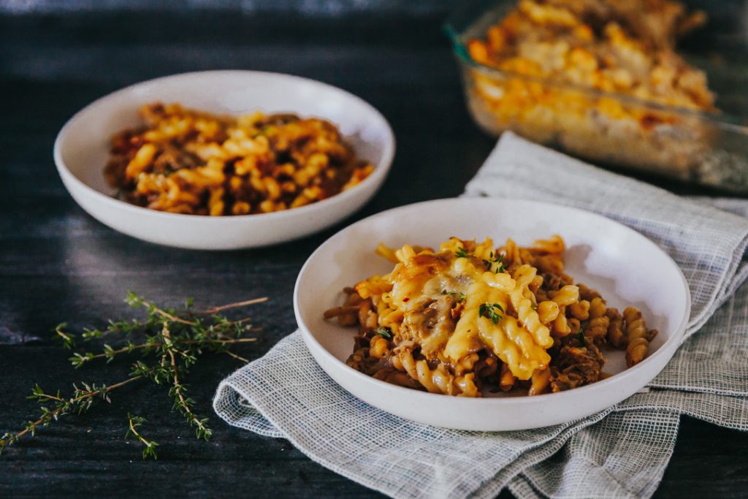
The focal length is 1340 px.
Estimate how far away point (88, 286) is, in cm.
80.0
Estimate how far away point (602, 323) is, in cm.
69.7
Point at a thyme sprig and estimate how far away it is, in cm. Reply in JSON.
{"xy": [141, 438], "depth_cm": 65.3}
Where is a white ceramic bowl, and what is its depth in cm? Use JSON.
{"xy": [497, 219], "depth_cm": 80.2}
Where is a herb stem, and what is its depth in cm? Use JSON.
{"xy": [71, 402], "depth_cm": 67.3}
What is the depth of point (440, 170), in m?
0.954
